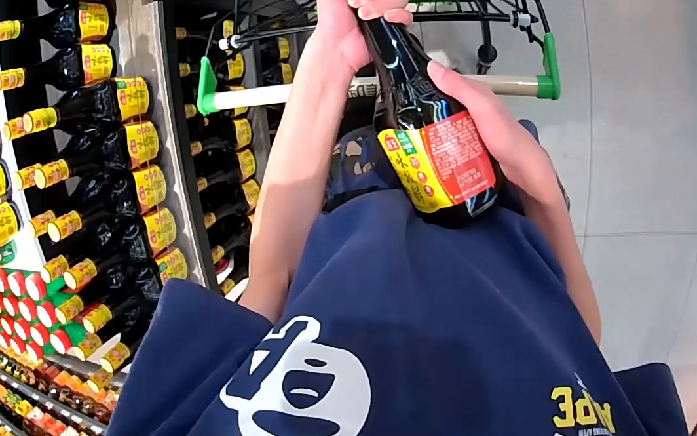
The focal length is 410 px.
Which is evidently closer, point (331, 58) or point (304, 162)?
point (331, 58)

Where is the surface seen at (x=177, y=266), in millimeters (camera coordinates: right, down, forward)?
(-338, 94, 747)

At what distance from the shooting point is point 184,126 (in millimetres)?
737

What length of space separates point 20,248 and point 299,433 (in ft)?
2.676

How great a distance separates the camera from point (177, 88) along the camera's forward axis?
70.5 cm

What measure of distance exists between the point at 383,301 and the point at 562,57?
1359 millimetres

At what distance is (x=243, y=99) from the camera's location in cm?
58.2

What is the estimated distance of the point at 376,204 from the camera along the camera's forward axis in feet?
1.195

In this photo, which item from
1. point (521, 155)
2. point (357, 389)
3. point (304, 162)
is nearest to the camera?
point (357, 389)

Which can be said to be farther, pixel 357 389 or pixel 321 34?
pixel 321 34

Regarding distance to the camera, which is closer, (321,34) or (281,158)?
(321,34)

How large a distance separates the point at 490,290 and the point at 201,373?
0.218 meters

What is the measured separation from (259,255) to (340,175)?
0.139m

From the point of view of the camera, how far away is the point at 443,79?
30.9cm

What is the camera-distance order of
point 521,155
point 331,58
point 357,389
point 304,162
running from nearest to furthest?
point 357,389, point 521,155, point 331,58, point 304,162

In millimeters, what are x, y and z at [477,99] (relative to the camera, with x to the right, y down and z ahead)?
(105, -96, 307)

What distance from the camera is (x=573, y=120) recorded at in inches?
50.22

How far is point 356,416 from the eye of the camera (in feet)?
0.662

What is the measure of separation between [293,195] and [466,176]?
6.44 inches

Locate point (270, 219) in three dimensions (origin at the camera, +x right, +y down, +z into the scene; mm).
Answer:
(-76, 1, 388)

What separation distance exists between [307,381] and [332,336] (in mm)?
36

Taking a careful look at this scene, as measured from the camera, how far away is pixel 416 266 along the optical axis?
0.957ft

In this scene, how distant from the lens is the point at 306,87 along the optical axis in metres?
0.361
